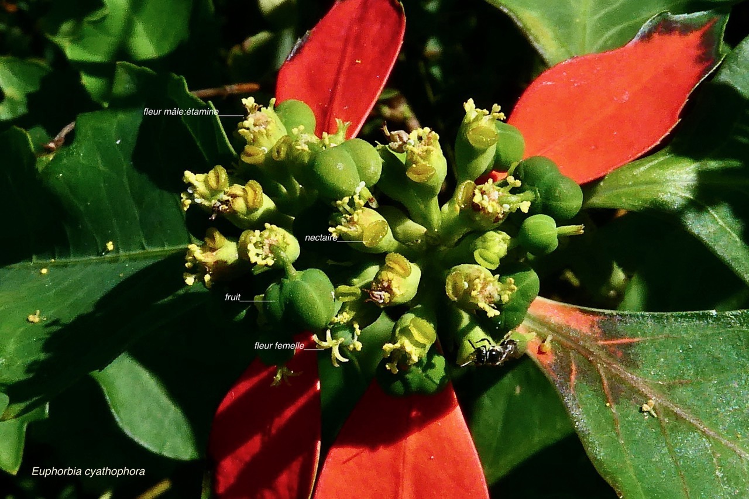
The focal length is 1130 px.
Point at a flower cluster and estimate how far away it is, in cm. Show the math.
Position in the image: (380, 231)
Edges: (185, 207), (580, 231)
Span in the image = √((580 − 185)² + (231 − 207)²) = 396 px
True span ≈ 3.1 cm
Depth = focal length × true span / span in the image = 1130 × 3.1 / 396 = 8.8 cm
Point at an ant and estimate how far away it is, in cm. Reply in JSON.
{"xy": [491, 353], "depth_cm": 8.7}
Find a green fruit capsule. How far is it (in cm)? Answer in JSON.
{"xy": [516, 298], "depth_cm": 8.5}
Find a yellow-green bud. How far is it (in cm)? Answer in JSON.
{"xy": [477, 288], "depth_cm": 8.3}
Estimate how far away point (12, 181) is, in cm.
11.1
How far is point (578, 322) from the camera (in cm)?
9.6
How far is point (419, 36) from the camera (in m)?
0.12
